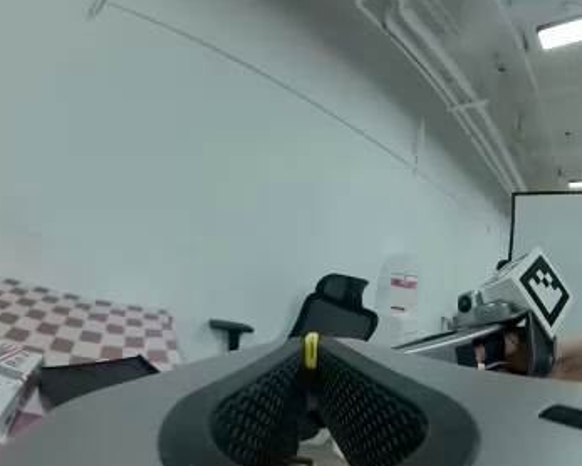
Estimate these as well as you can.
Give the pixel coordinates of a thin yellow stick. [312, 351]
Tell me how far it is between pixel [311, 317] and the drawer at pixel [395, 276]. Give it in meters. I don't see any drawer in this image.
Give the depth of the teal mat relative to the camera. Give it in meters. I can't see the teal mat here.
